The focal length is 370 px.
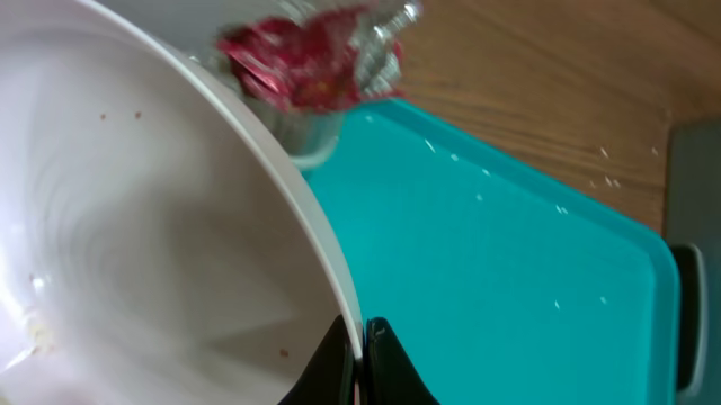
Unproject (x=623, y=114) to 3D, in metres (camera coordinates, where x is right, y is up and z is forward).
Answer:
(0.311, 0.107, 0.430)

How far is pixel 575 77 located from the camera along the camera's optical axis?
0.41 m

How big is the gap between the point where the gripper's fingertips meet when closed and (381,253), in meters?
0.20

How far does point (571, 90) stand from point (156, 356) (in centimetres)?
45.4

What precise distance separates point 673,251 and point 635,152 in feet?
0.39

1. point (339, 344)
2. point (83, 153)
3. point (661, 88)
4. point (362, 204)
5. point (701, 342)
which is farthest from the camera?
point (661, 88)

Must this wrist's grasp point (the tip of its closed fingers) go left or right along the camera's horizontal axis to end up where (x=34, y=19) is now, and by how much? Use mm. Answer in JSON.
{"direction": "left", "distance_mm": 84}

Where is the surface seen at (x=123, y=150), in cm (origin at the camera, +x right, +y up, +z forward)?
(-7.3, 1.7, 11.1)

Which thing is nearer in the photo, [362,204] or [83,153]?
[83,153]

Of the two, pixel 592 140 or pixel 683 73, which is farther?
pixel 683 73

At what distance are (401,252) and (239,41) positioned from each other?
0.623 feet

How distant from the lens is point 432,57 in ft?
1.15

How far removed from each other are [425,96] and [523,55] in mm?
141

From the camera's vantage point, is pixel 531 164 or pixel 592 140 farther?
pixel 592 140

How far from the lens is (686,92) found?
482mm

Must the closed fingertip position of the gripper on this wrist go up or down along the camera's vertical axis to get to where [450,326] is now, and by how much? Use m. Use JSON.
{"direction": "down", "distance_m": 0.067}

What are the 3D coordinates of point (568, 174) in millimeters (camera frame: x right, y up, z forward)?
(217, 31, 382)

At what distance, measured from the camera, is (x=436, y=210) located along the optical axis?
1.037ft

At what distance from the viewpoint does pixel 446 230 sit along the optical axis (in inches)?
12.44

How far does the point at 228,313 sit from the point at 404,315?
0.638ft

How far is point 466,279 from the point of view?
31.4 cm

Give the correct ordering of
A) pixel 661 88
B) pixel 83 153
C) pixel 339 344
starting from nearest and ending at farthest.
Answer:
1. pixel 339 344
2. pixel 83 153
3. pixel 661 88

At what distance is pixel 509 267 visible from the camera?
33.1 cm

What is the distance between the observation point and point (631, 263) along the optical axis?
384 millimetres

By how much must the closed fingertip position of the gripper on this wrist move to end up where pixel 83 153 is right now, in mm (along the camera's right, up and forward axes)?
(-86, 50, 18)

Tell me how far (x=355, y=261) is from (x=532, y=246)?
17.7 centimetres

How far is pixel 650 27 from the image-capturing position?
481mm
